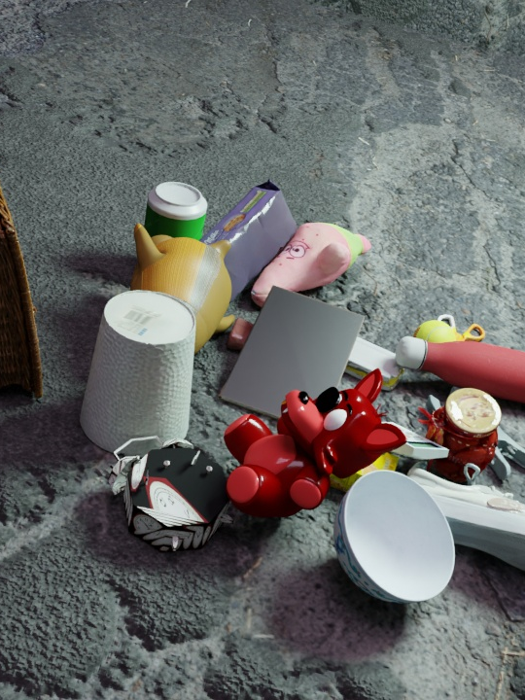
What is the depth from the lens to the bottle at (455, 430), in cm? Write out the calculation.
Edge pixels: (459, 388), (459, 483)
Real span across the view ~ 12.0 cm
Span in pixels = 483 - 388 = 95 px
Focal length ~ 890 px
Distance from the camera = focal length * real span / span in pixels = 890 * 12.0 / 95 = 112.4 cm
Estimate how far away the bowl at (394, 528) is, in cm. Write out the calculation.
Edge pixels: (392, 471), (392, 602)
Real span across the view ~ 14.2 cm
Span in pixels = 602 - 471 = 131 px
Distance from the camera = focal length * real span / span in pixels = 890 * 14.2 / 131 = 96.5 cm
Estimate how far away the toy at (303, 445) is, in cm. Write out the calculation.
Edge pixels: (228, 495), (397, 426)
Real span across the view ~ 20.5 cm
Span in pixels = sqrt((397 - 228)**2 + (495 - 426)**2) = 183 px
Distance from the camera = focal length * real span / span in pixels = 890 * 20.5 / 183 = 99.7 cm
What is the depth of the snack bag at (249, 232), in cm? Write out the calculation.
Edge pixels: (269, 181), (233, 298)
Real span across the view ~ 18.6 cm
Span in pixels = sqrt((269 - 233)**2 + (298 - 181)**2) = 122 px
Distance from the camera = focal length * real span / span in pixels = 890 * 18.6 / 122 = 135.7 cm
